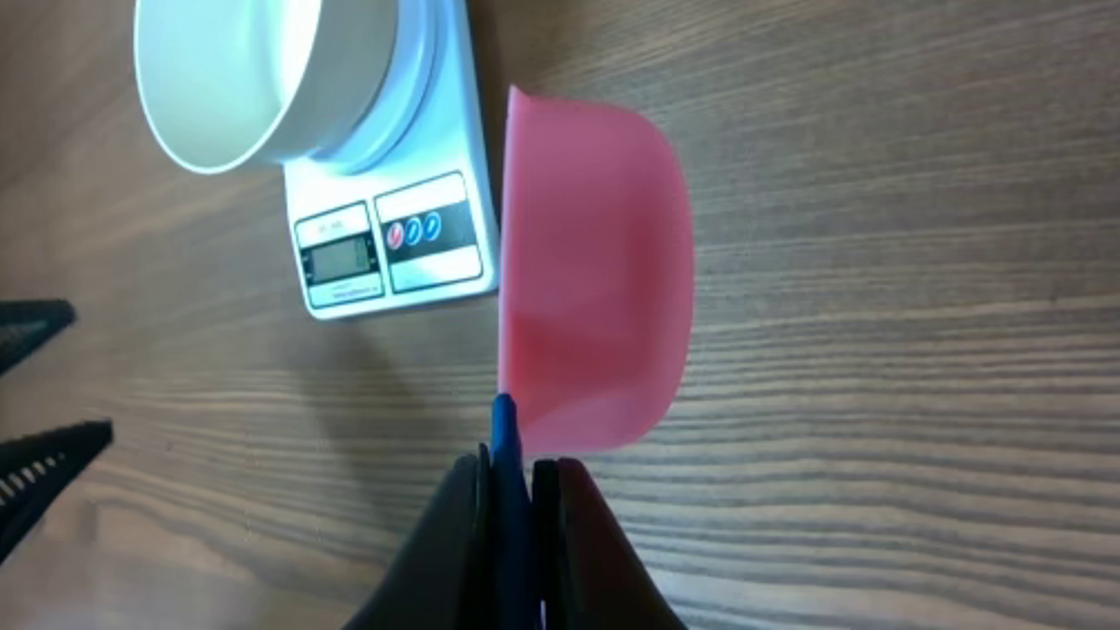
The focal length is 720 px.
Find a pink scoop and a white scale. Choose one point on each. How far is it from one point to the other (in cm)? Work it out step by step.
Pink scoop: at (597, 228), depth ~ 11.7 cm
White scale: at (388, 197), depth ~ 39.3 cm
Difference in the image plane ~ 8.7 cm
Depth difference = 39.3 - 11.7 = 27.6 cm
Total distance = sqrt(difference in the image plane**2 + depth difference**2) = sqrt(8.7**2 + 27.6**2) = 28.9 cm
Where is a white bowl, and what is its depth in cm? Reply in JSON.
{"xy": [266, 7], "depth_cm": 41.8}
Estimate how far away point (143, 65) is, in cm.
40.1
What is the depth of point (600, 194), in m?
0.118
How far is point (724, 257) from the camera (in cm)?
30.3
